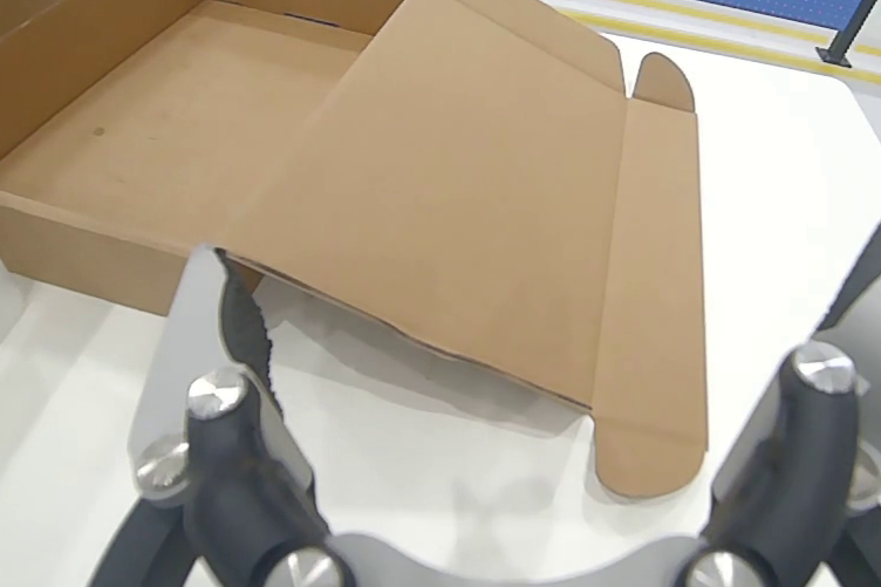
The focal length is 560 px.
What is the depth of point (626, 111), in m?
0.482
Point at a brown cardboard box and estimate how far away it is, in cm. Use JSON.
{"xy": [441, 152], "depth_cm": 35.1}
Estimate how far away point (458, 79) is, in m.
0.405
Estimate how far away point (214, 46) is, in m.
0.466
